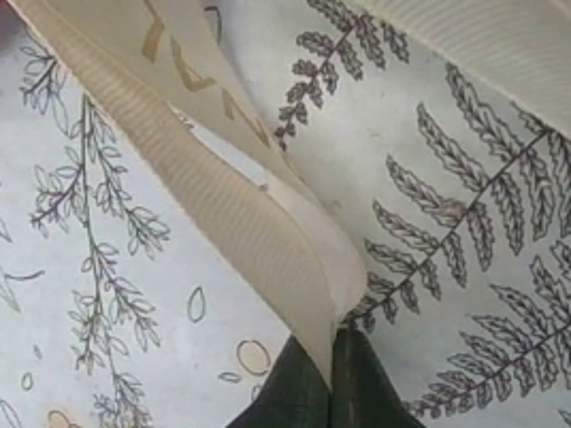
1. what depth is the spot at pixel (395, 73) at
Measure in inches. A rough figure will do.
The spot at pixel (395, 73) sits about 5 inches away.
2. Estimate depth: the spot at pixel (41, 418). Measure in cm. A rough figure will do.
About 21 centimetres.
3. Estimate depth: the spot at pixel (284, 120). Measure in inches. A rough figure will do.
I'd say 6 inches.
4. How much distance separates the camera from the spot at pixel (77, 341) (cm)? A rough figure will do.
19 centimetres.
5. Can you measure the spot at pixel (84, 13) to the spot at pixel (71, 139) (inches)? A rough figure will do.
2 inches or so.
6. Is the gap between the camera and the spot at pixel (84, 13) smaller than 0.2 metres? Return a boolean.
true
